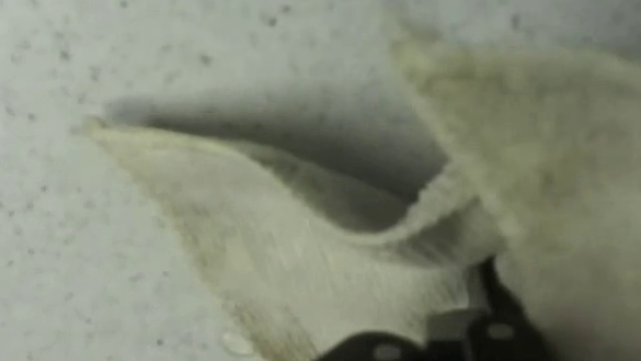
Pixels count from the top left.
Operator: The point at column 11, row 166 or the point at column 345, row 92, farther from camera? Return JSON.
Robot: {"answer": "point at column 11, row 166"}
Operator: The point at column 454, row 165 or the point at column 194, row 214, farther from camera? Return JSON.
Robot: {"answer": "point at column 194, row 214"}
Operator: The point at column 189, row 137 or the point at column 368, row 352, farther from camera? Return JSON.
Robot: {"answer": "point at column 189, row 137"}
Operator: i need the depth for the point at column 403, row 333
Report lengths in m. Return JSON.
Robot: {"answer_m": 0.181}
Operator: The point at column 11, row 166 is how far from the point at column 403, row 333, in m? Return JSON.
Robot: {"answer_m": 0.095}
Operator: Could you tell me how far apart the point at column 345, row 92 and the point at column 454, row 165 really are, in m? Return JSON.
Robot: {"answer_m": 0.025}
